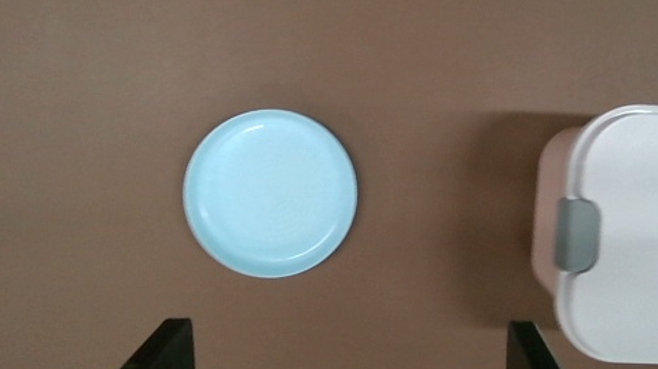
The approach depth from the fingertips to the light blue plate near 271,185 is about 431mm.
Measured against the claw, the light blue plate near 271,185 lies left.
